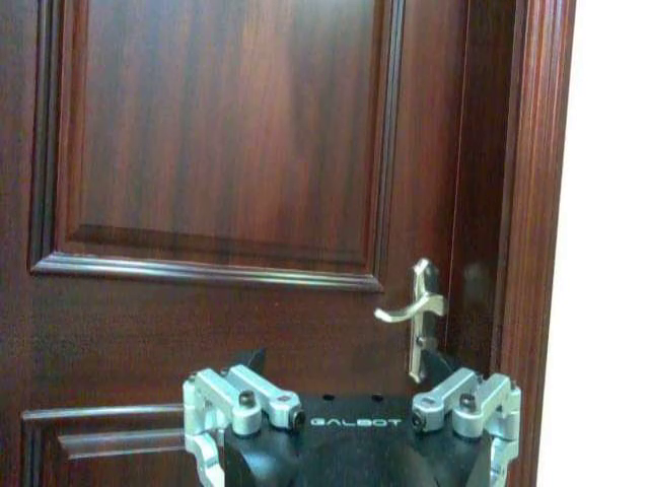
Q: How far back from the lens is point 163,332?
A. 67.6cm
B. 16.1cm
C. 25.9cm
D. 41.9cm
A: D
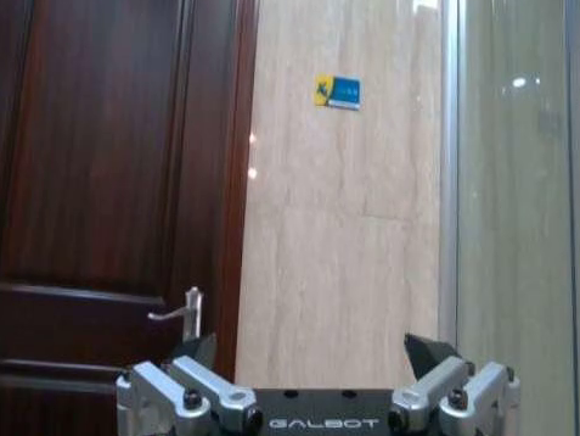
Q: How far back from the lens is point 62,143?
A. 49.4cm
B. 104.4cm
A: B
